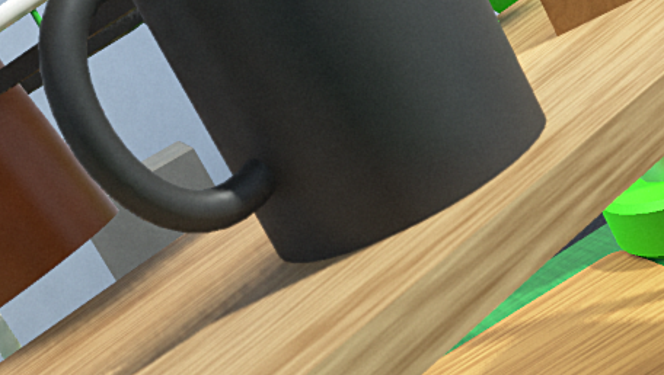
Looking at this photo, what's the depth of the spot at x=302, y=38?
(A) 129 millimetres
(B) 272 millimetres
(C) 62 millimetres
(B) 272 millimetres

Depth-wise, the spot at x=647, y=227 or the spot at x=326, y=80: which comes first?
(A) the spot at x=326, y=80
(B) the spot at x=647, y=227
(A) the spot at x=326, y=80

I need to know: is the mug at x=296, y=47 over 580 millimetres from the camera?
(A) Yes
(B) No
(B) No

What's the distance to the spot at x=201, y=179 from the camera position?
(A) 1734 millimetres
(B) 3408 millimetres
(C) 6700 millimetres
(A) 1734 millimetres

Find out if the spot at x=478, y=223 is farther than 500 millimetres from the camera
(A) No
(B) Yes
(A) No

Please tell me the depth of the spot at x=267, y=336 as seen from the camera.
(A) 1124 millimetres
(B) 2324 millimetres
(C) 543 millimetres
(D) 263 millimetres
(D) 263 millimetres

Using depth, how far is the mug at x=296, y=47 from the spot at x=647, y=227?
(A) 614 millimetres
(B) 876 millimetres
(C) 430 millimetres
(C) 430 millimetres

